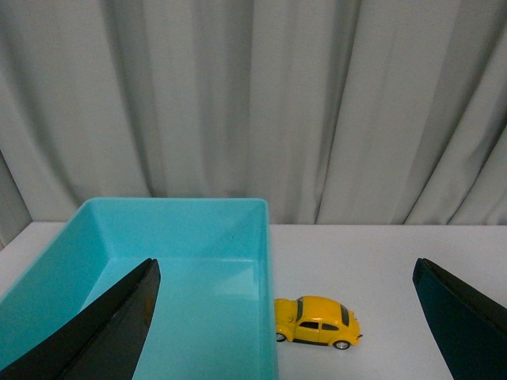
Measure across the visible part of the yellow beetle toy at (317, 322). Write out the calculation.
Actual size ≈ 5.0 cm
Edge pixels: (314, 343), (321, 297)
Apparent size = √((321 − 314)² + (343 − 297)²) = 47 px
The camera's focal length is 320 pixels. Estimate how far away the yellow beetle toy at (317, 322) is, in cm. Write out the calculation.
Distance from the camera = focal length × actual size ÷ apparent size = 320 × 5.0 ÷ 47 = 34.0 cm
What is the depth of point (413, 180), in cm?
50.7
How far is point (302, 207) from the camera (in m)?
0.530
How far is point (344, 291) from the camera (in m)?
0.427
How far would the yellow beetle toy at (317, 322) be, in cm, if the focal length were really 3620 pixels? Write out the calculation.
Distance from the camera = focal length × actual size ÷ apparent size = 3620 × 5.0 ÷ 47 = 385.1 cm
